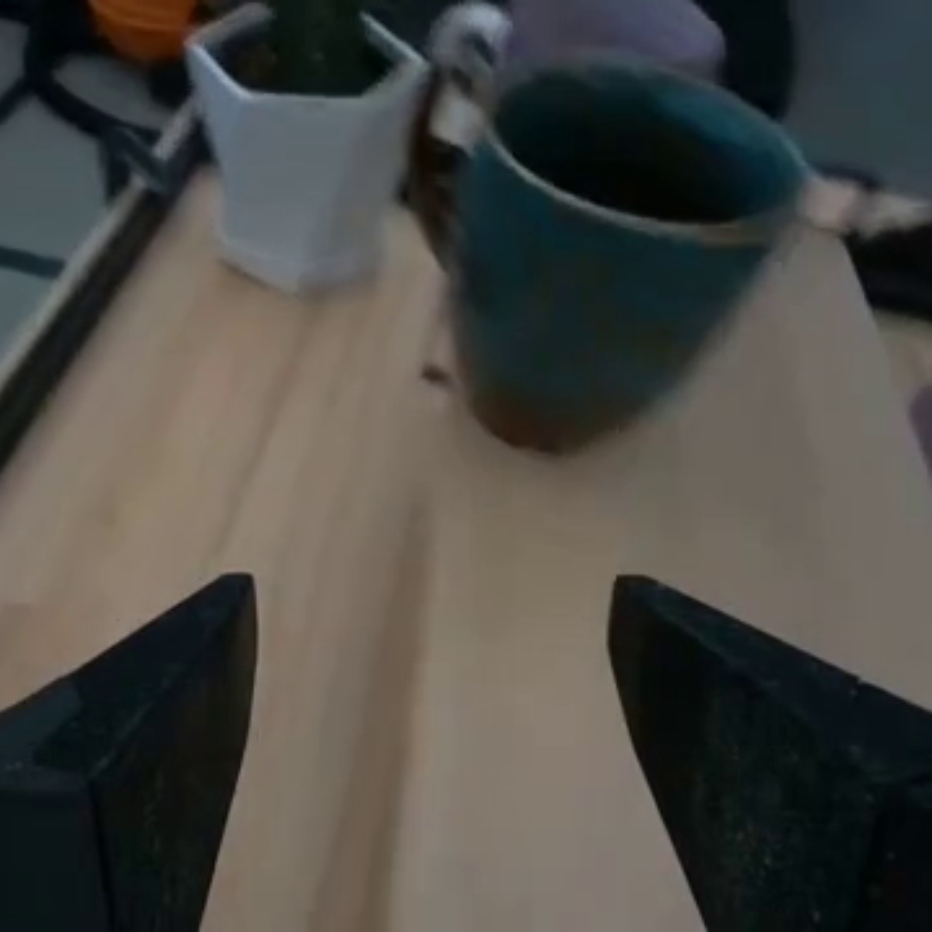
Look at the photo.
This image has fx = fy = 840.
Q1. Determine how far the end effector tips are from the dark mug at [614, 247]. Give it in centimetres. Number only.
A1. 14.9

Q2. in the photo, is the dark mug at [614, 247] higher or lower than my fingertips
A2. higher

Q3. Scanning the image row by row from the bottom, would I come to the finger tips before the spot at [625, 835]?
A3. no

